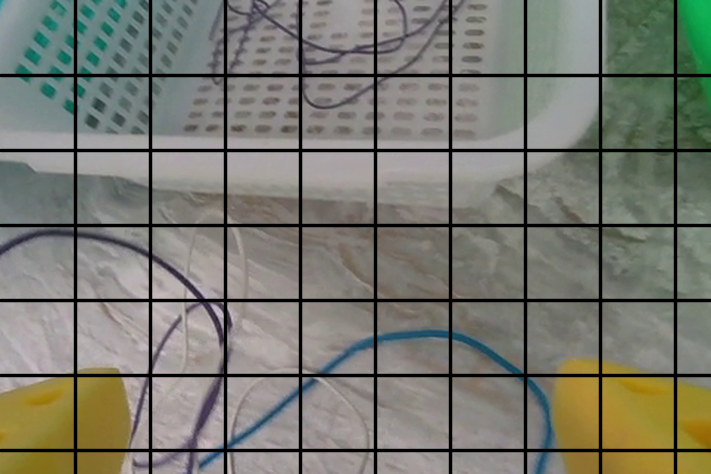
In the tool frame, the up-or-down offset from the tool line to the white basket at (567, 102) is 2 centimetres up.
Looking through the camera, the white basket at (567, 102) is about 17 centimetres away.
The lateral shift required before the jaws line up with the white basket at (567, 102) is 7 centimetres to the right.
